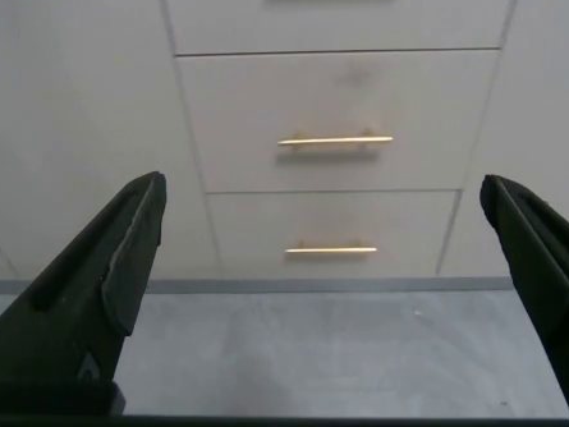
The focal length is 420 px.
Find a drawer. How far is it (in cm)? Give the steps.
Location: (244, 9)
Edges: (170, 10), (506, 10)
Size in pixels = 506 - 170 = 336 px
Physical size ~ 39.6 cm
Distance = focal length * physical size / size in pixels = 420 * 39.6 / 336 = 49.5 cm
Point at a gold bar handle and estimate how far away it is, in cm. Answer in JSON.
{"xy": [367, 138], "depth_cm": 59.6}
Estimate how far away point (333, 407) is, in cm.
69.4
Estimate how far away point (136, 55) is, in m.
0.522
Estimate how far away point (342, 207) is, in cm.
70.0
